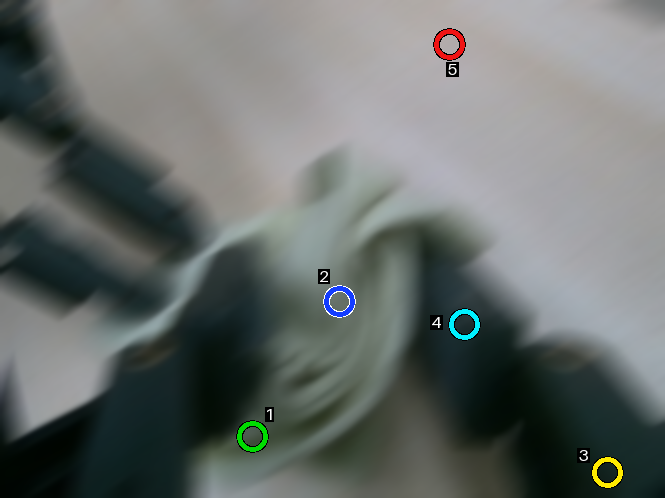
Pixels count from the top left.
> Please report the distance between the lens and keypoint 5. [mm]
144 mm
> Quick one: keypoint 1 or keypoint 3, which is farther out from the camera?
keypoint 1
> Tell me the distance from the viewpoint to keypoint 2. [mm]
81 mm
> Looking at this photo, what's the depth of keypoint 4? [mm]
71 mm
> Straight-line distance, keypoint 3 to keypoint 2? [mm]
44 mm
